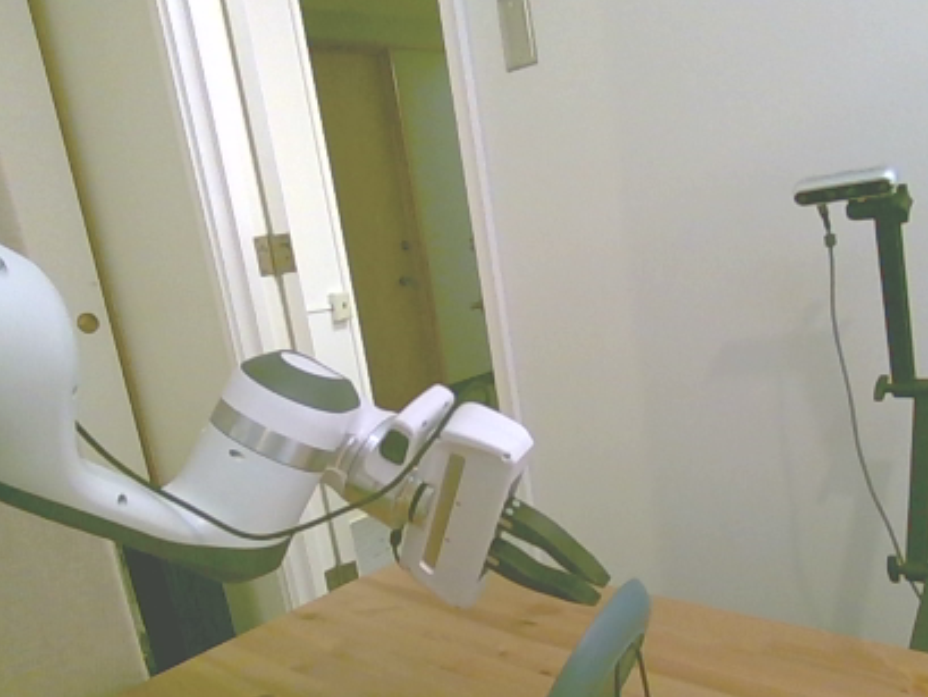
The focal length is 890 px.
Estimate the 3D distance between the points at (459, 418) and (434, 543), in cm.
13.5
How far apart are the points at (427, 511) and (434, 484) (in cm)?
3.3
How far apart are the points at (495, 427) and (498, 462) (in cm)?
2.7
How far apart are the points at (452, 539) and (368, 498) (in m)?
0.078
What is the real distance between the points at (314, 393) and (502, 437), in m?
0.143
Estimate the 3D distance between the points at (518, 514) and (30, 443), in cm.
35.0
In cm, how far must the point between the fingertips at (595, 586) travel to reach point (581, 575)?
2.2
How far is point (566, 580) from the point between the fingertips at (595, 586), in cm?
2.5
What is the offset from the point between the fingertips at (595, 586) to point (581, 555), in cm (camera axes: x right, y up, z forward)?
-1.1, 2.6, -0.1
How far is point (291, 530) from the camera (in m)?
0.688
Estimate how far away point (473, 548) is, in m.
0.744
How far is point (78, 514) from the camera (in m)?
0.567
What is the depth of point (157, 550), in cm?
62.4
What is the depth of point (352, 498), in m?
0.741
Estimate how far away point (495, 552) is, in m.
0.746
